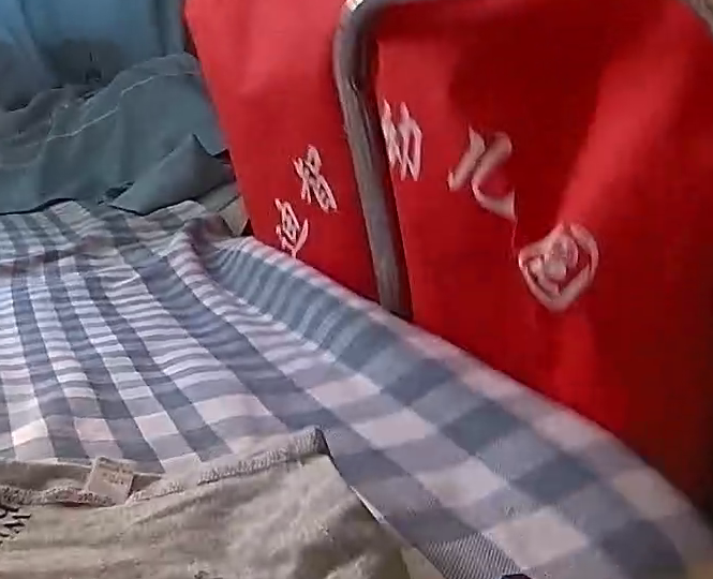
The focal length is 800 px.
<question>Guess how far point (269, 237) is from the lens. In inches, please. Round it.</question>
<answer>25</answer>
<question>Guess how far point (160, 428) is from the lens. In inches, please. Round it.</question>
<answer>14</answer>
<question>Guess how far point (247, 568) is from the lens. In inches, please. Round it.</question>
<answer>9</answer>
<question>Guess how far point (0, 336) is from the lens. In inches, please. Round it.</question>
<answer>19</answer>
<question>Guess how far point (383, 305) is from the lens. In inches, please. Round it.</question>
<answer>20</answer>
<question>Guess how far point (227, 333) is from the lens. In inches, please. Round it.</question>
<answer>20</answer>
